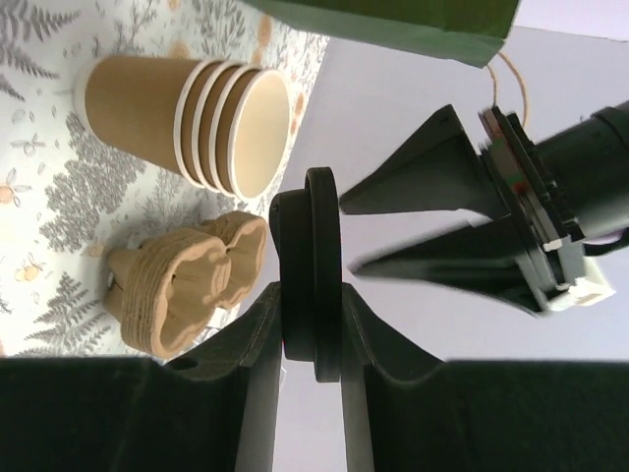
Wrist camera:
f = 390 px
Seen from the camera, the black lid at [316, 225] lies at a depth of 12.8 centimeters.
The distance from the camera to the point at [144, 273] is 29.9 centimeters.
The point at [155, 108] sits 23.4 centimeters from the camera.
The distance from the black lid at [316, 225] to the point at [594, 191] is 13.8 centimeters.
